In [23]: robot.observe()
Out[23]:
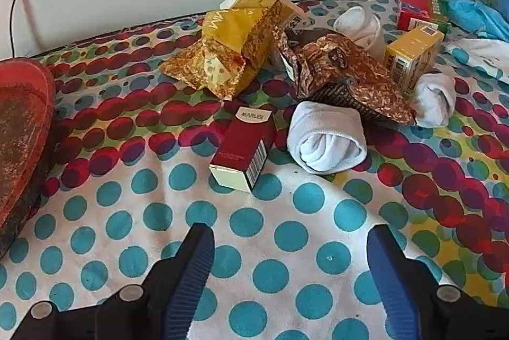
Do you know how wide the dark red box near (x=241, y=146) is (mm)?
37 millimetres
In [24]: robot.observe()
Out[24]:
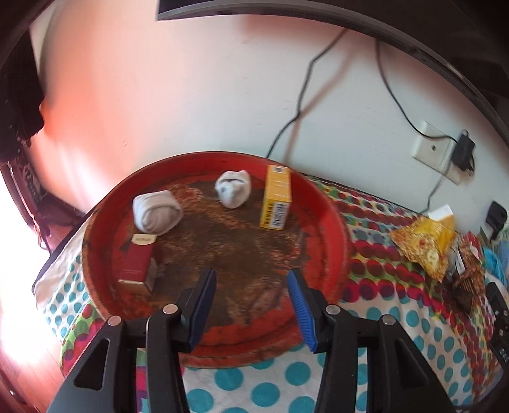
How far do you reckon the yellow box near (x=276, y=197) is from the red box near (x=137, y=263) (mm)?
162 millimetres
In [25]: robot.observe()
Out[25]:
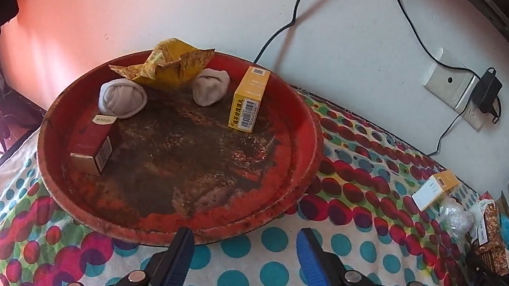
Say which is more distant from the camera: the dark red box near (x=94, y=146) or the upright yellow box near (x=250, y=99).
the upright yellow box
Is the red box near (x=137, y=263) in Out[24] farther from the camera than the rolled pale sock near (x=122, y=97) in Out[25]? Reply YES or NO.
NO
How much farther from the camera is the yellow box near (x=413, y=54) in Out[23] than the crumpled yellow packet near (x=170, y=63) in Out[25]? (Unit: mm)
75 millimetres
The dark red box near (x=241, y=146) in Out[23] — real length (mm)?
67 millimetres
